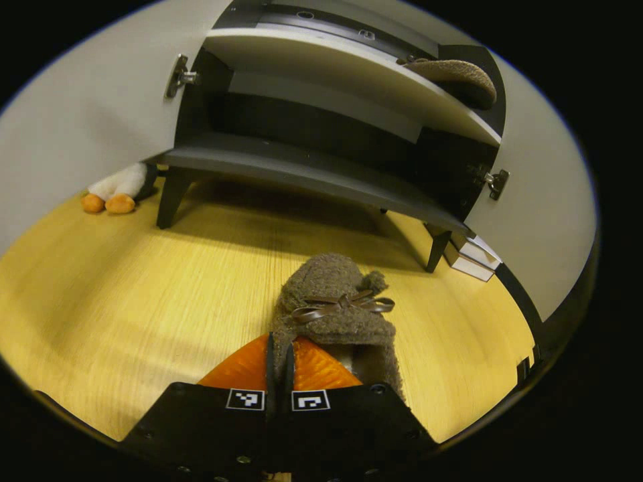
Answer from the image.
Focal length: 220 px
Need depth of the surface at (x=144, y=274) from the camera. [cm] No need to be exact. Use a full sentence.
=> The estimated depth of the surface at (x=144, y=274) from the camera is 17cm.
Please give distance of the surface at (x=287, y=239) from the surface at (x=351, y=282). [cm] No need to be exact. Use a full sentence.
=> Going straight from the surface at (x=287, y=239) to the surface at (x=351, y=282) covers 17cm.
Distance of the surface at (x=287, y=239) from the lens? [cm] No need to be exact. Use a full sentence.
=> From where the picture was taken, the surface at (x=287, y=239) is about 32cm away.
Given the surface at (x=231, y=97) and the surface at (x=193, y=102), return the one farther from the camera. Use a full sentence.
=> In this photo, of the surface at (x=231, y=97) and the surface at (x=193, y=102), the more distant one is the surface at (x=231, y=97).
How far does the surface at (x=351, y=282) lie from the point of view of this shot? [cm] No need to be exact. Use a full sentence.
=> The estimated depth of the surface at (x=351, y=282) from the camera is 17cm.
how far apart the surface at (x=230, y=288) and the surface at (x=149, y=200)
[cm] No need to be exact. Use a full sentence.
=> The 3D distance between the surface at (x=230, y=288) and the surface at (x=149, y=200) comes to 25cm.
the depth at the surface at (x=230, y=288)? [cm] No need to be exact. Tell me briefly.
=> The surface at (x=230, y=288) sits 21cm from the camera.
